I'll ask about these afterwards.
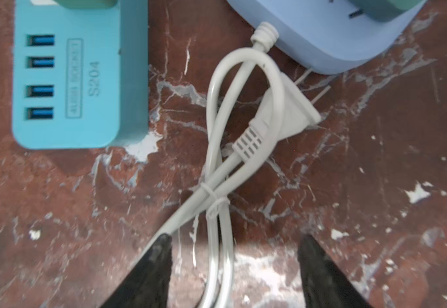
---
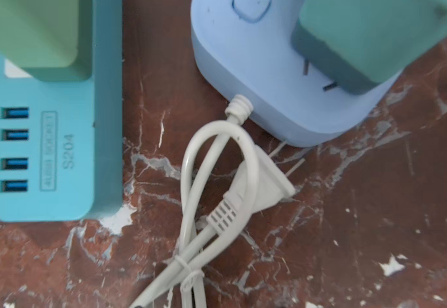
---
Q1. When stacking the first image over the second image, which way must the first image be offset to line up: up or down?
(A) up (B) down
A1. B

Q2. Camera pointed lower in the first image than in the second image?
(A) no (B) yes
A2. B

